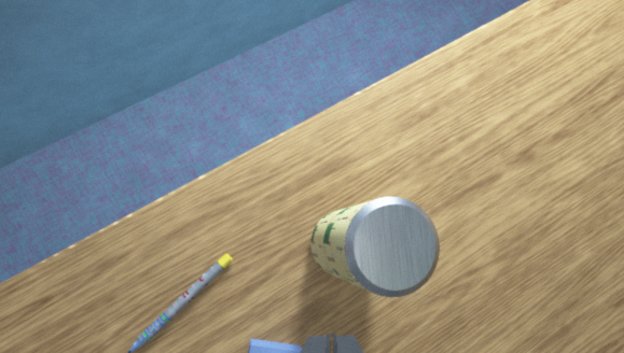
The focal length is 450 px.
**Can you see whether the pen located at 181,302 or the can located at 378,245 is farther from the camera?**
As for the pen located at 181,302 and the can located at 378,245, the farther away is the pen.

**closest to cam between point 140,151 and point 303,169?**
In this photo, of point 140,151 and point 303,169, the one closer to the camera is point 303,169.

**Please report the distance between the lens and point 556,73. Give it in centimeters.**
The camera sees point 556,73 at a depth of 41.6 centimeters.

**If I drew a straight line from the pen located at 181,302 to the can located at 378,245, how long would it be in centimeters?**
From the pen located at 181,302 to the can located at 378,245 it is 17.5 centimeters.

**camera distance: point 199,245 less than point 64,231?**
yes

